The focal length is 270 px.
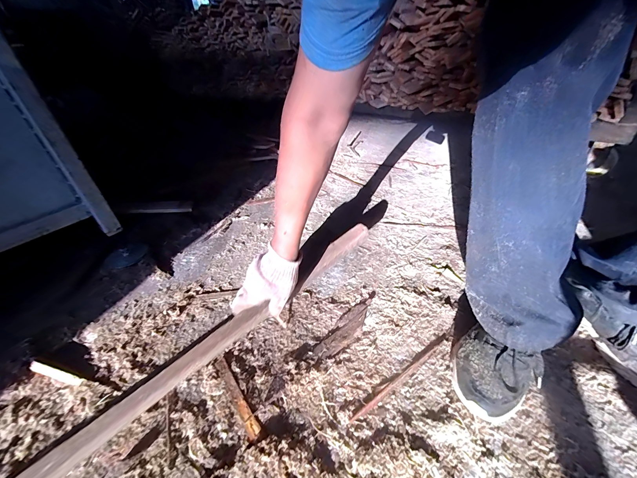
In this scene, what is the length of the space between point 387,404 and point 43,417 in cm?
55.9

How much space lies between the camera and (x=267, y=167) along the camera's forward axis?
1242 millimetres

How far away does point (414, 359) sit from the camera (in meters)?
0.484

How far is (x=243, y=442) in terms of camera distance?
0.396 m

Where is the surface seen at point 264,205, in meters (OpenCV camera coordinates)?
(-0.200, -0.124, 1.002)

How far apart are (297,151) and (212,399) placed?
16.22 inches

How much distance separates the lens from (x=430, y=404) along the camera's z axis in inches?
16.66

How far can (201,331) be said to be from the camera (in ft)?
1.832

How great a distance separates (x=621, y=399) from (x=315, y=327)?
49.2 cm

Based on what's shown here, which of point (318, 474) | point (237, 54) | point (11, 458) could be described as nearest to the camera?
point (318, 474)

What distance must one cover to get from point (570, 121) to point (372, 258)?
1.587ft

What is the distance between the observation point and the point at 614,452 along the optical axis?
36.0cm

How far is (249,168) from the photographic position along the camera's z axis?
4.054 ft

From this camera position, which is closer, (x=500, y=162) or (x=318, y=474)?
(x=500, y=162)

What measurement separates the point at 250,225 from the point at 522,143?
753 millimetres

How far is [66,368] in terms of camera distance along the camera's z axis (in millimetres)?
501

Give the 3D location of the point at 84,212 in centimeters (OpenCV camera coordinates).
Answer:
(-57.0, -6.4, 65.7)

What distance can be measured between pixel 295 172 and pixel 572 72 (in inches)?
11.84

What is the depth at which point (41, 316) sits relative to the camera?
59.4cm

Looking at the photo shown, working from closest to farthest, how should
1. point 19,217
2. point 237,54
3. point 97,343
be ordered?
point 97,343, point 19,217, point 237,54

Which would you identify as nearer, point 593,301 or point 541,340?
point 541,340

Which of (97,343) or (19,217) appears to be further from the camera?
(19,217)

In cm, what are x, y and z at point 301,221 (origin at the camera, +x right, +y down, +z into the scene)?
(-2.6, -2.8, 42.6)
